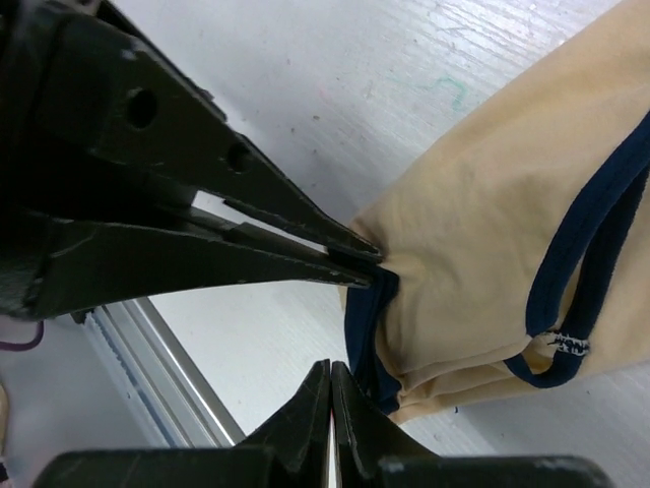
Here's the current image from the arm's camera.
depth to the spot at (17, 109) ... 0.07 m.
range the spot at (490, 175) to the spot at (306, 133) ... 0.09 m.
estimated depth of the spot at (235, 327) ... 0.26 m.
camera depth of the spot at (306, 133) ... 0.19 m.
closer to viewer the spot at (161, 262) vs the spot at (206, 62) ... The spot at (161, 262).
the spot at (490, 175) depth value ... 0.13 m.
